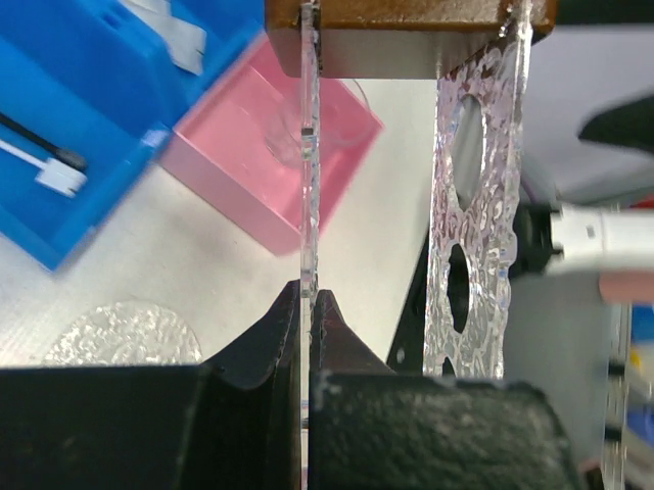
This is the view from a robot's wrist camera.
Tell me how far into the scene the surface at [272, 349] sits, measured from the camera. 8.6 cm
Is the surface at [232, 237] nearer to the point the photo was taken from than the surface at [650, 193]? yep
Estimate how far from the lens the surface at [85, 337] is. 31.3 cm
